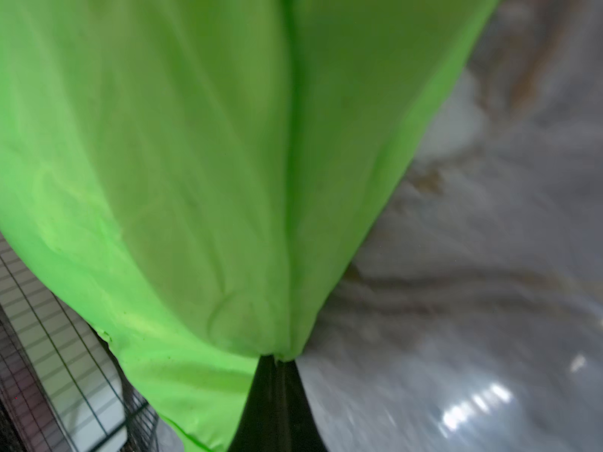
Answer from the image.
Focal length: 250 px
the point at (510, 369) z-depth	6.6 cm
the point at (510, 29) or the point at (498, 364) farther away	the point at (498, 364)
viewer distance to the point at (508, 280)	5.9 cm
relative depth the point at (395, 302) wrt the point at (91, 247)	-3.3 cm
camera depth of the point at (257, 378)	8.0 cm
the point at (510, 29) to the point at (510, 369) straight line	6.8 cm
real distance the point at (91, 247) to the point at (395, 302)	12.6 cm
